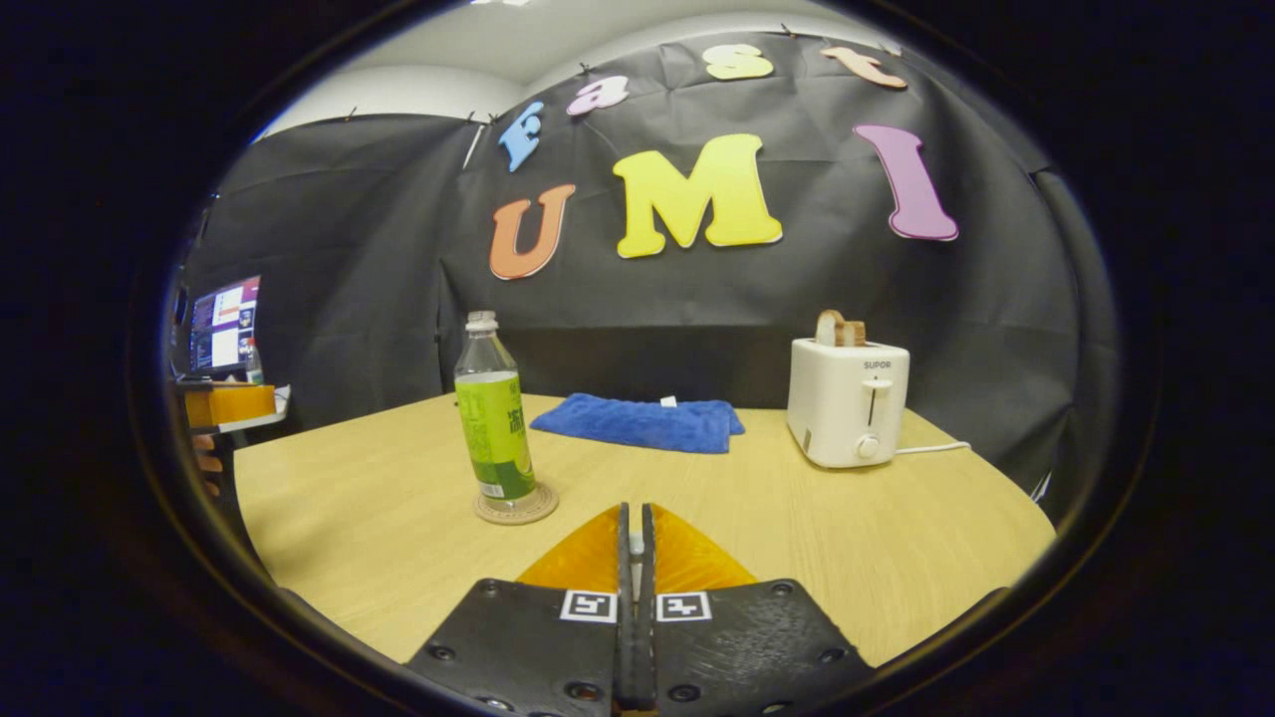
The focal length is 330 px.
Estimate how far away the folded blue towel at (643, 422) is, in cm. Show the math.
Physical size ~ 35.7 cm
Edges: (537, 416), (744, 429)
Apparent size = sqrt((744 - 537)**2 + (429 - 416)**2) = 207 px
Distance from the camera = focal length * physical size / apparent size = 330 * 35.7 / 207 = 56.9 cm
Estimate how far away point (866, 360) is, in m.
0.30
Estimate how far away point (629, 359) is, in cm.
74.4
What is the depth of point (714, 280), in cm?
60.9
